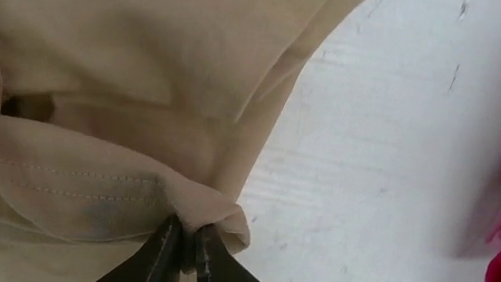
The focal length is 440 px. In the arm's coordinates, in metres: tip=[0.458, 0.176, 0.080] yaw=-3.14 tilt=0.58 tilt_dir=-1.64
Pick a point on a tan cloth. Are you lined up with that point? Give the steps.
Tan cloth: pixel (143, 37)
Spot straight below the gripper: (187, 226)
Error right in the image ≈ -0.017 m
Error up in the image ≈ 0.062 m
Image right, in the arm's axes = (cos(yaw), sin(yaw)) = (cos(-3.14), sin(-3.14)) = (-1.000, -0.002)
Image up, in the arm's axes = (-sin(yaw), cos(yaw)) = (0.002, -1.000)
Move = error right × image right + error up × image up = -0.017 × (-1.000, -0.002) + 0.062 × (0.002, -1.000) = (0.017, -0.062) m
New position = tip + move = (0.458, 0.176) + (0.017, -0.062) = (0.475, 0.114) m
Length of the move = √(0.017² + (-0.062)²) = 0.064 m
Lined up (within 0.02 m)? 0.064 ≥ 0.02, so no
